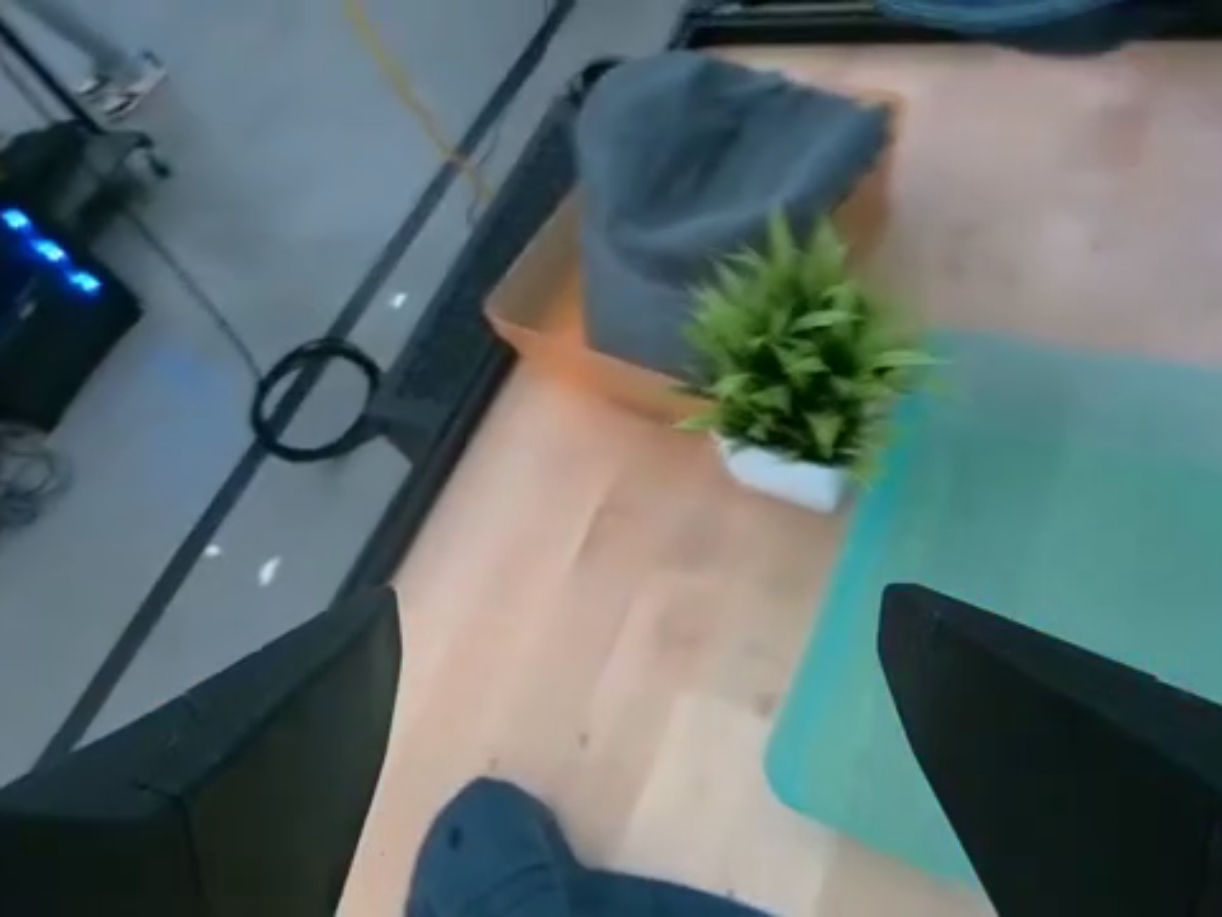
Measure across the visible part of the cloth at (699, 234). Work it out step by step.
True size: about 18.4 cm
Edges: (657, 371), (750, 69)
Apparent size = sqrt((750 - 657)^2 + (371 - 69)^2) = 316 px
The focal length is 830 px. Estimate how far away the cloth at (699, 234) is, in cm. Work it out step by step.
Distance = focal length * true size / apparent size = 830 * 18.4 / 316 = 48.3 cm
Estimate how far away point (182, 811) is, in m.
0.057
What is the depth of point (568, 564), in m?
0.501
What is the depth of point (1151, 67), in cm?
55.3
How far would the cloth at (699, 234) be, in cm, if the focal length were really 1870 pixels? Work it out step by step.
Distance = focal length * true size / apparent size = 1870 * 18.4 / 316 = 108.9 cm
